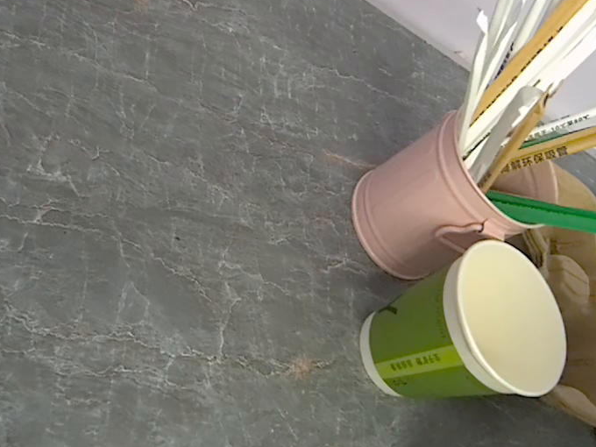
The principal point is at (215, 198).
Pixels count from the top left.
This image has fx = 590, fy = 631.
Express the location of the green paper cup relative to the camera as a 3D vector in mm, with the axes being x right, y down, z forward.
[136, 75, 337]
